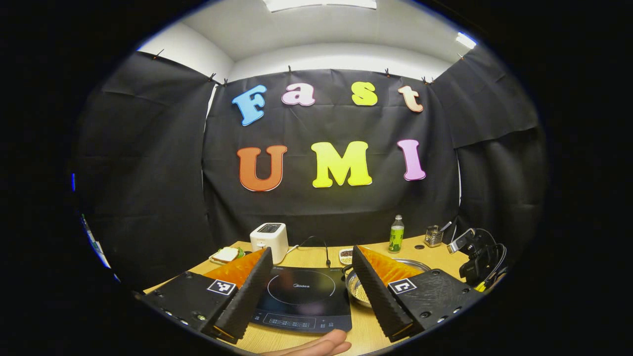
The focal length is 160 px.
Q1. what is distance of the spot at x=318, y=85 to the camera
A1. 0.899 m.

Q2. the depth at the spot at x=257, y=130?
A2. 0.917 m.

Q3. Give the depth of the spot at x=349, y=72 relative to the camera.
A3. 0.883 m.

